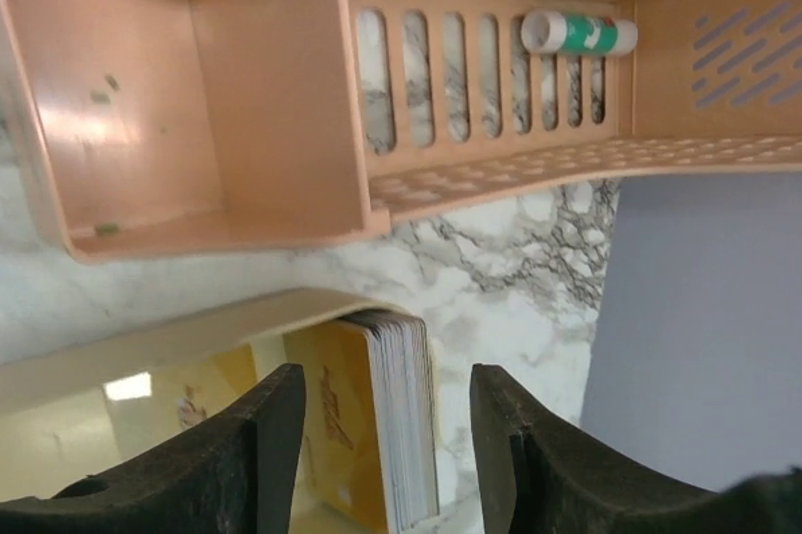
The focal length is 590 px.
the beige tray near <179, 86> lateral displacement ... left 7.2 centimetres
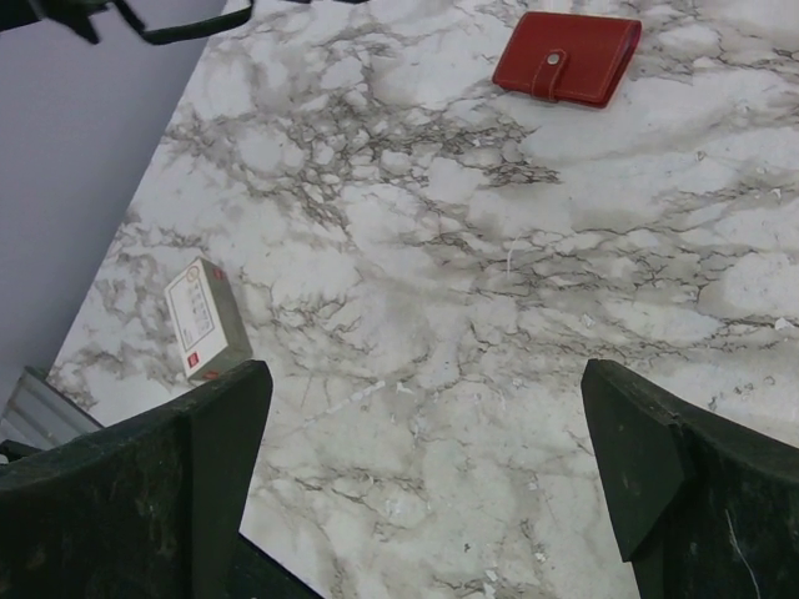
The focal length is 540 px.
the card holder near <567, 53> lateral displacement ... right 10.5 centimetres
